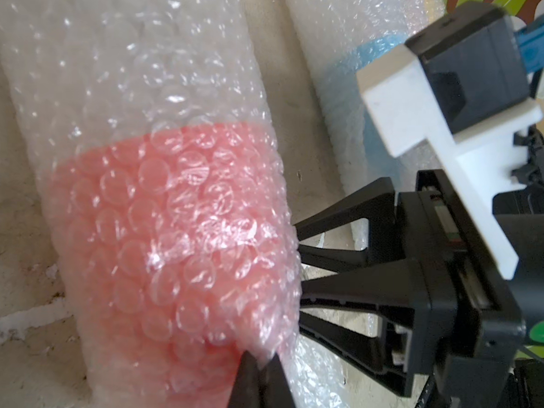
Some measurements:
What distance along the pointing axis separates the jaws from the bubble wrap sheet seen at <120, 32>?
[1] 7.2 centimeters
[2] 3.9 centimeters
[3] 1.1 centimeters
[4] 2.1 centimeters
Answer:
2
Say the move that gets the fingers lined up with the bubble wrap sheet seen at <120, 32>.
[1] 4.0 centimeters to the right and 8.7 centimeters up
[2] 4.0 centimeters to the left and 8.7 centimeters down
[3] 4.0 centimeters to the right and 8.7 centimeters down
[4] 4.0 centimeters to the left and 8.7 centimeters up
Answer:
4
